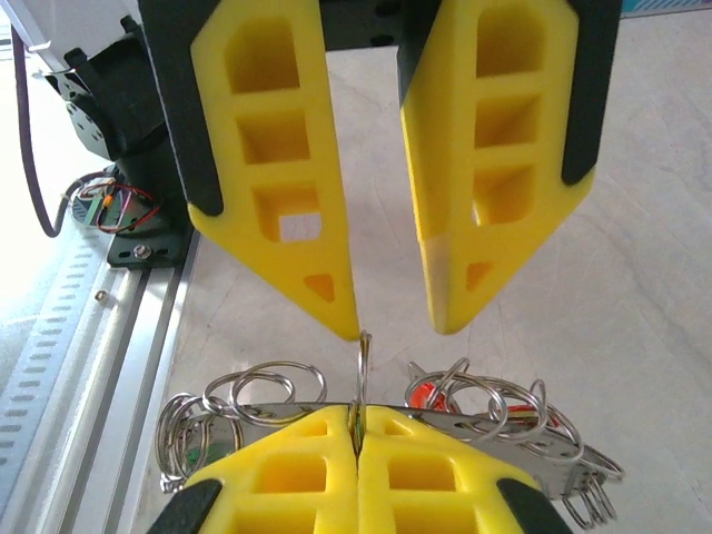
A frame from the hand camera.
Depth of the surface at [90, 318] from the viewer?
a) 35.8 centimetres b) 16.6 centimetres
a
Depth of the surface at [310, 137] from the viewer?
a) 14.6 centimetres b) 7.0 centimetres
b
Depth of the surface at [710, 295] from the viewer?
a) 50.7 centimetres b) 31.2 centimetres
b
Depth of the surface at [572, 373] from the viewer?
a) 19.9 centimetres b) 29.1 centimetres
b
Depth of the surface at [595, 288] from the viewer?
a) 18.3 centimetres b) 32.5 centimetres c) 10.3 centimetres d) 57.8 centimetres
b
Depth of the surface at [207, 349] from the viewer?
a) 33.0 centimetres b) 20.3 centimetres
a
